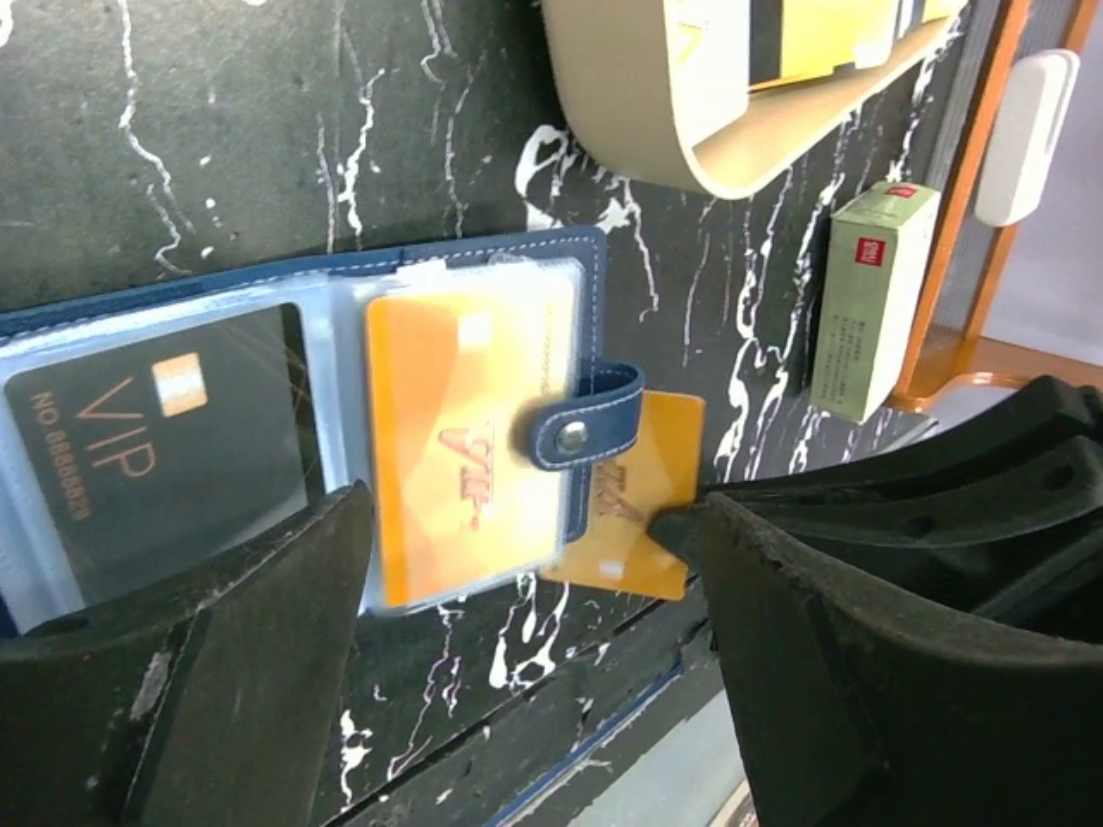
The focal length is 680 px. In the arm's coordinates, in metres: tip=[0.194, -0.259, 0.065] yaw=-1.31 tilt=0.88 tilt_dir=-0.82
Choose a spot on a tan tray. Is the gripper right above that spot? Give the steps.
Tan tray: at (610, 43)
Going straight down, the gripper lands at: (432, 448)
Gap right in the image ≈ 0.047 m
Gap up in the image ≈ 0.089 m
Image right, in the arm's axes = (cos(yaw), sin(yaw)) = (cos(-1.31), sin(-1.31)) = (0.258, -0.966)
Image up, in the arm's axes = (-sin(yaw), cos(yaw)) = (0.966, 0.258)
Move = gap right * image right + gap up * image up = 0.047 * (0.258, -0.966) + 0.089 * (0.966, 0.258) = (0.098, -0.022) m
Goal = tip + move = (0.194, -0.259) + (0.098, -0.022) = (0.292, -0.281) m
Distance to move = sqrt(0.098^2 + (-0.022)^2) = 0.100 m
Lined up (within 0.02 m)? 0.100 >= 0.02, so no
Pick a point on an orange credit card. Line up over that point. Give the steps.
Orange credit card: at (466, 360)
Going straight down, the gripper lands at: (432, 448)
Gap right in the image ≈ 0.011 m
Gap up in the image ≈ 0.021 m
Image right, in the arm's axes = (cos(yaw), sin(yaw)) = (cos(-1.31), sin(-1.31)) = (0.258, -0.966)
Image up, in the arm's axes = (-sin(yaw), cos(yaw)) = (0.966, 0.258)
Move = gap right * image right + gap up * image up = 0.011 * (0.258, -0.966) + 0.021 * (0.966, 0.258) = (0.023, -0.005) m
Goal = tip + move = (0.194, -0.259) + (0.023, -0.005) = (0.217, -0.264) m
Distance to move = sqrt(0.023^2 + (-0.005)^2) = 0.024 m
Lined up to begin with (within 0.02 m)? 0.024 >= 0.02, so no
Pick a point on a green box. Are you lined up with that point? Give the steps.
Green box: at (883, 231)
Going straight down, the gripper lands at: (432, 448)
Gap right in the image ≈ 0.251 m
Gap up in the image ≈ 0.015 m
Image right, in the arm's axes = (cos(yaw), sin(yaw)) = (cos(-1.31), sin(-1.31)) = (0.258, -0.966)
Image up, in the arm's axes = (-sin(yaw), cos(yaw)) = (0.966, 0.258)
Move = gap right * image right + gap up * image up = 0.251 * (0.258, -0.966) + 0.015 * (0.966, 0.258) = (0.079, -0.239) m
Goal = tip + move = (0.194, -0.259) + (0.079, -0.239) = (0.273, -0.498) m
Distance to move = sqrt(0.079^2 + (-0.239)^2) = 0.252 m
Lined up (within 0.02 m)? 0.252 >= 0.02, so no
